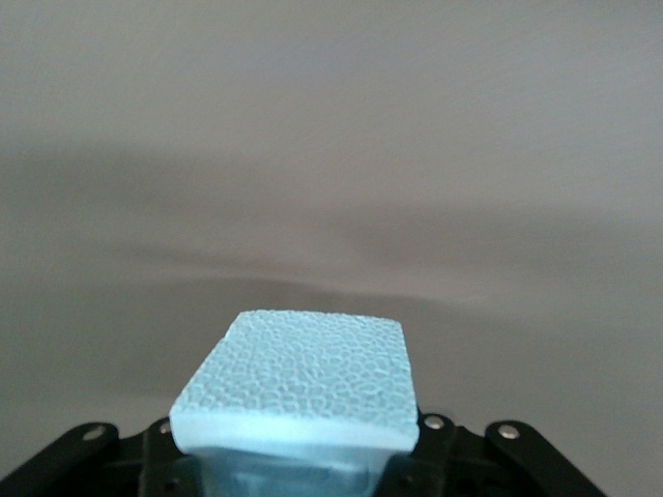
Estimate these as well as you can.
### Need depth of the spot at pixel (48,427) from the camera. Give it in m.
0.231

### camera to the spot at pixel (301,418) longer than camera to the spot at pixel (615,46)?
no

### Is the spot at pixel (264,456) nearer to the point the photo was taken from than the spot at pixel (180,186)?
yes

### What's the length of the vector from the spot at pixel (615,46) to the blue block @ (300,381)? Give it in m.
0.199

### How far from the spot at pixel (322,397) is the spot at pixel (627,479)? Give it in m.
0.273

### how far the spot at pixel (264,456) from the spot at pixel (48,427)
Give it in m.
0.207

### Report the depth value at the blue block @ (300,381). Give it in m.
0.106

